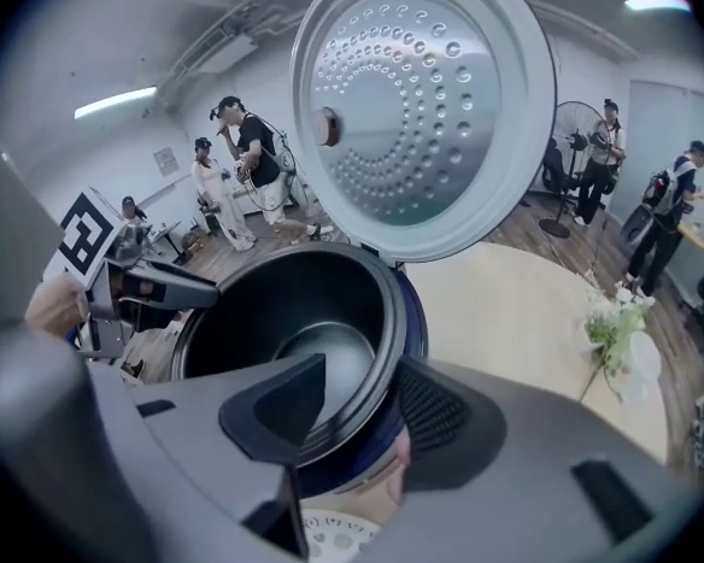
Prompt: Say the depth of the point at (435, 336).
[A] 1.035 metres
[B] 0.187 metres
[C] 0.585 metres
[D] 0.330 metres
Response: [D]

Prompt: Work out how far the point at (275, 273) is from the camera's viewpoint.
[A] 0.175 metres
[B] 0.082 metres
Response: [A]

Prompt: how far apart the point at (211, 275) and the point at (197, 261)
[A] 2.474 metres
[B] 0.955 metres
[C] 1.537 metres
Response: [B]

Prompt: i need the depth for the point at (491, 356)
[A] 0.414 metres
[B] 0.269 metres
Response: [B]

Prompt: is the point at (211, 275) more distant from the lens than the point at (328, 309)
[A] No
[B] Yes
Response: [B]

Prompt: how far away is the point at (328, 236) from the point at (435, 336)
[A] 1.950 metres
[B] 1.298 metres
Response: [A]

